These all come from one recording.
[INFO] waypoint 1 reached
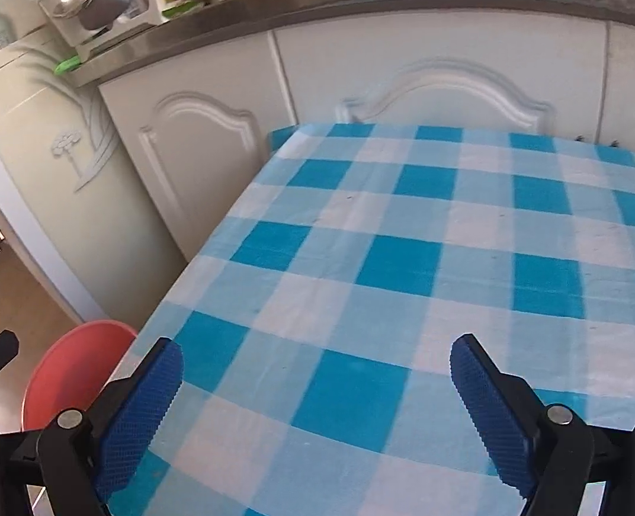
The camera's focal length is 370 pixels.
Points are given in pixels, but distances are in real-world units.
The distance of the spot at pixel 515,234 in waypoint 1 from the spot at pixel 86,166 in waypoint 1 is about 31.1 inches.
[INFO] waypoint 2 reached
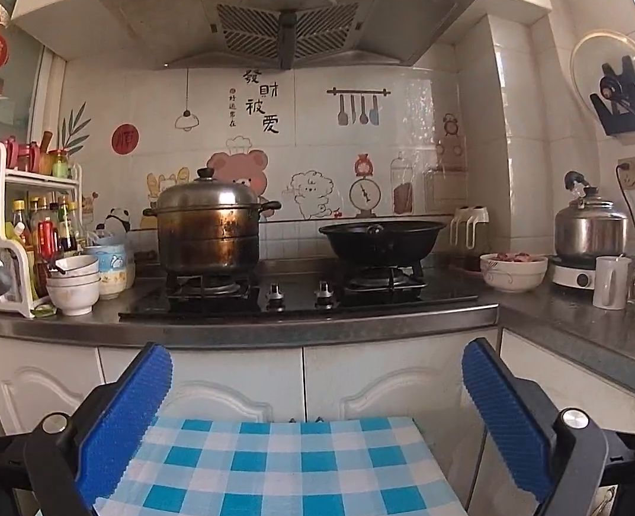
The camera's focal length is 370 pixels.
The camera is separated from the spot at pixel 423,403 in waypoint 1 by 7.5 inches.
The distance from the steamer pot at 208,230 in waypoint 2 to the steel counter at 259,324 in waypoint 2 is 10.6 inches.
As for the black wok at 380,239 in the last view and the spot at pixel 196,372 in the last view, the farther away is the black wok at 380,239 in the last view.
